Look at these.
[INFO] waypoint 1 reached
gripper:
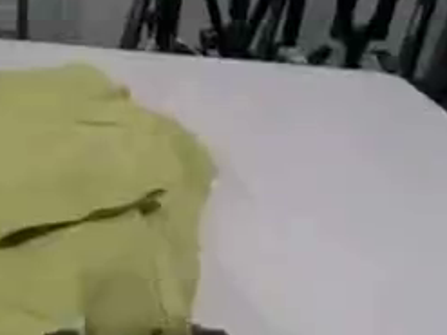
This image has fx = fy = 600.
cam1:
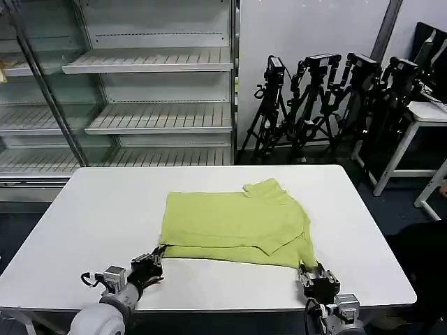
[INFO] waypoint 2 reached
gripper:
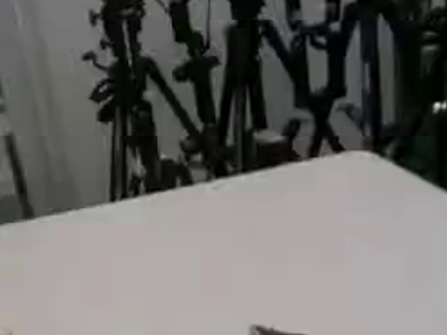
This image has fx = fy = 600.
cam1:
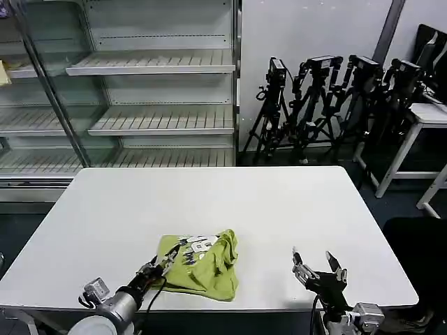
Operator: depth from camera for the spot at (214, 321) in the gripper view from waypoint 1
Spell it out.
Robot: Twenty-five centimetres
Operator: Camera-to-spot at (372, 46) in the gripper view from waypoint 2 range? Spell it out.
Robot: One hundred thirty-six centimetres
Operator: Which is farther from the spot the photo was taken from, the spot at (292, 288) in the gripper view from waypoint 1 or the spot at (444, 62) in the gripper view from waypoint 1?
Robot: The spot at (444, 62) in the gripper view from waypoint 1
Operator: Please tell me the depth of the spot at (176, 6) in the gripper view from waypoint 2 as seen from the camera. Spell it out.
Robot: One hundred twenty-four centimetres
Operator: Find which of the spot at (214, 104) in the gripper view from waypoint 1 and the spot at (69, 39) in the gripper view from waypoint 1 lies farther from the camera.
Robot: The spot at (69, 39) in the gripper view from waypoint 1
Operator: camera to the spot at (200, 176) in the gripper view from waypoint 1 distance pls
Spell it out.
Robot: Thirty-seven centimetres
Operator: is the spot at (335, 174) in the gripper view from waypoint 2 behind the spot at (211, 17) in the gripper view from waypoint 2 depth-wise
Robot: No
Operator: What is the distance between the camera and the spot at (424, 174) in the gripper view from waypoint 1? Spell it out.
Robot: Forty-four centimetres
